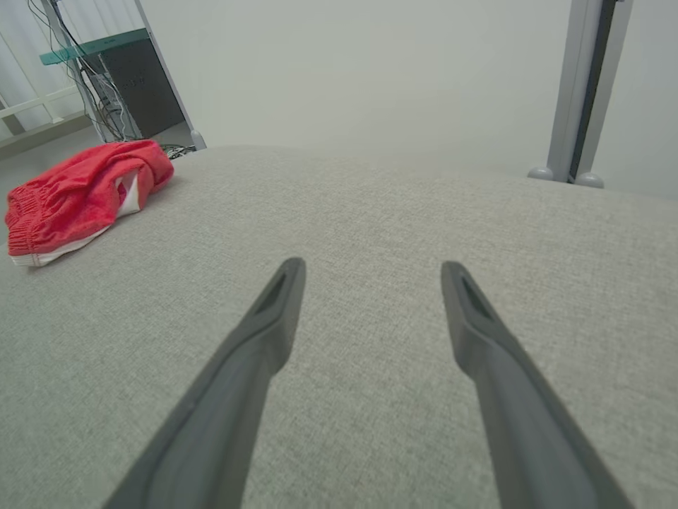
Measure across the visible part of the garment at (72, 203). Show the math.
Real span ≈ 15.6 cm
Edges: (7, 240), (165, 152)
Span in pixels = √((165 - 7)² + (240 - 152)²) = 181 px
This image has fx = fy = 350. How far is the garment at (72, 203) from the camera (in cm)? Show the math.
Distance from the camera = focal length × real span / span in pixels = 350 × 15.6 / 181 = 30.2 cm
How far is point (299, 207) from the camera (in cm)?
30.4
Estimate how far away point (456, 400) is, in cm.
14.6
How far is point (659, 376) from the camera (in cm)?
14.2
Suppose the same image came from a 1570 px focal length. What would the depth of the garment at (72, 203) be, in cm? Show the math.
Distance from the camera = focal length × real span / span in pixels = 1570 × 15.6 / 181 = 135.3 cm
